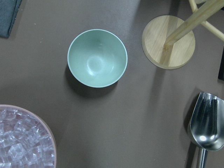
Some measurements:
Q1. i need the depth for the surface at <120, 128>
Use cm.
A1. 40.3 cm

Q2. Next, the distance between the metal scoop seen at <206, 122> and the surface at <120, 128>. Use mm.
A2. 218 mm

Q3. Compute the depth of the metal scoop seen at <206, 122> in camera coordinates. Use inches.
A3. 16.0 in

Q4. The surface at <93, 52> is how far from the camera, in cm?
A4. 40.8 cm

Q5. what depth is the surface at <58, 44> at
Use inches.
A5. 16.2 in

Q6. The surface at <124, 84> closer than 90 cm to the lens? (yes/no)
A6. yes

